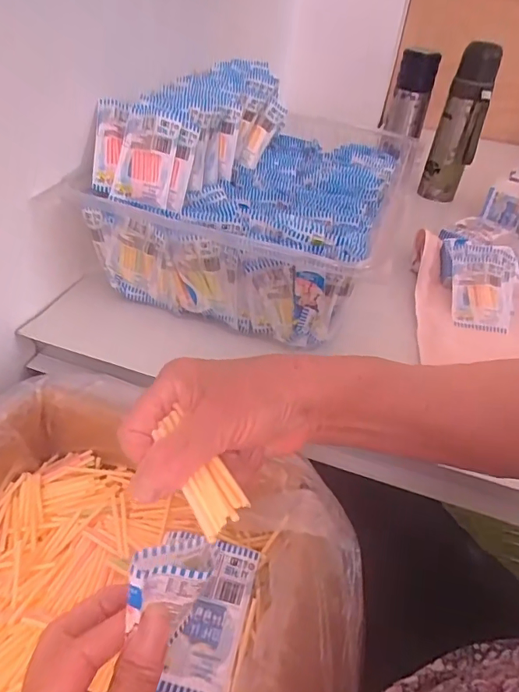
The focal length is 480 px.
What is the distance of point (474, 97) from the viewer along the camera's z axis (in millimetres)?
777

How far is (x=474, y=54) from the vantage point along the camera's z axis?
783 millimetres

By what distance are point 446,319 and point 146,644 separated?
483mm

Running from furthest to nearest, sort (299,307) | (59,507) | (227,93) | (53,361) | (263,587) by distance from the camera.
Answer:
(227,93) → (53,361) → (299,307) → (59,507) → (263,587)

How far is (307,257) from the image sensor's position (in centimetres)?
42.1

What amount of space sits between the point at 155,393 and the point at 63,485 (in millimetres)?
230

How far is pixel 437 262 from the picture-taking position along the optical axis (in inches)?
25.86

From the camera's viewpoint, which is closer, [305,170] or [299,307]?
[299,307]

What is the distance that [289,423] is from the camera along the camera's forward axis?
0.833 ft

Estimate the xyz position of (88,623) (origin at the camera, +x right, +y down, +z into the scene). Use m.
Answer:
(-0.090, 0.145, 0.250)

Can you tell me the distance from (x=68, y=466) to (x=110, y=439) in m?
0.06

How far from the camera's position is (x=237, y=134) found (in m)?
0.60

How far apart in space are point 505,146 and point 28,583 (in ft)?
4.68

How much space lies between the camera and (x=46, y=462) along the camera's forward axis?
452mm

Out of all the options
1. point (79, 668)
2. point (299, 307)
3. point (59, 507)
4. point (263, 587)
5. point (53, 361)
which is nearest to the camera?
point (79, 668)

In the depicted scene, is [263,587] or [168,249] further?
[168,249]

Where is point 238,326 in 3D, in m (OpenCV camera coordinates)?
(-0.023, -0.021, 0.521)

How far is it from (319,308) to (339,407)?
216mm

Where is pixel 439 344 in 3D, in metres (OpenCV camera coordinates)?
(0.202, -0.001, 0.534)

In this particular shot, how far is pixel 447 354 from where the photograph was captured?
524 mm

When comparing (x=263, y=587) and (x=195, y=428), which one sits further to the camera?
(x=263, y=587)

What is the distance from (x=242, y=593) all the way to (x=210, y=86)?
1.985ft

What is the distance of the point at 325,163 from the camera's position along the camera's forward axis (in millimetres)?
660
